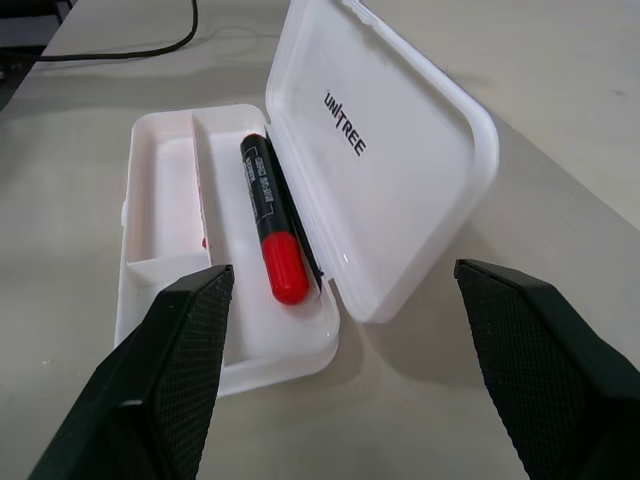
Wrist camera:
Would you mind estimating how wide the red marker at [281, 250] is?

0.6 inches.

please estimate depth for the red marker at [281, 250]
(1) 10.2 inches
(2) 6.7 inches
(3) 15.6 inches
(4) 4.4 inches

(2)

